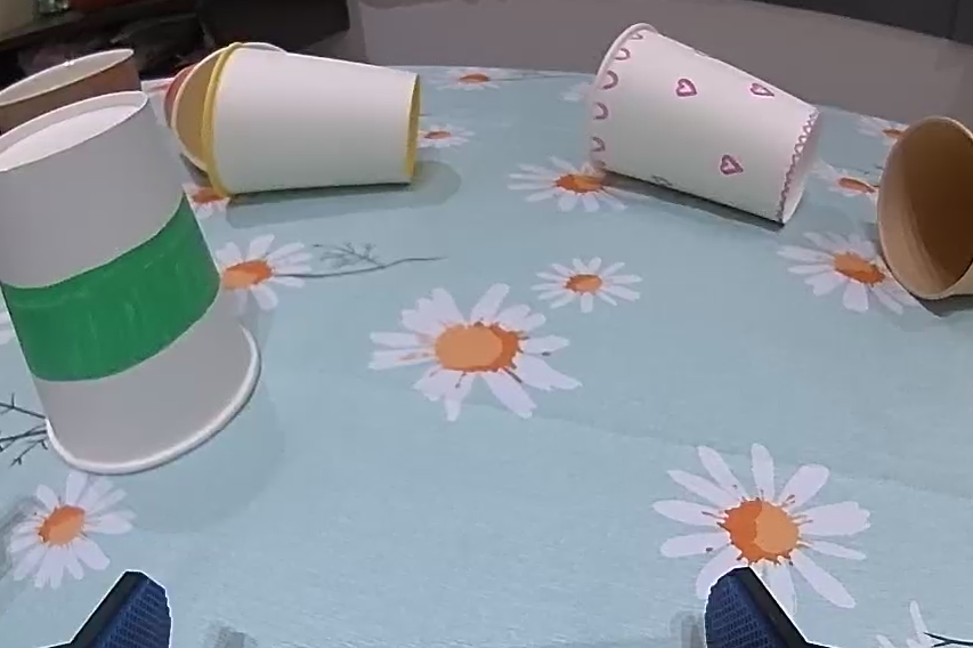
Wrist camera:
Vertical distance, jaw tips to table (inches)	0.7
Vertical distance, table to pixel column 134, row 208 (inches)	2.7
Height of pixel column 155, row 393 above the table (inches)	0.8
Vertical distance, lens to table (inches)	5.1
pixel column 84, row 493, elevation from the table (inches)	0.0
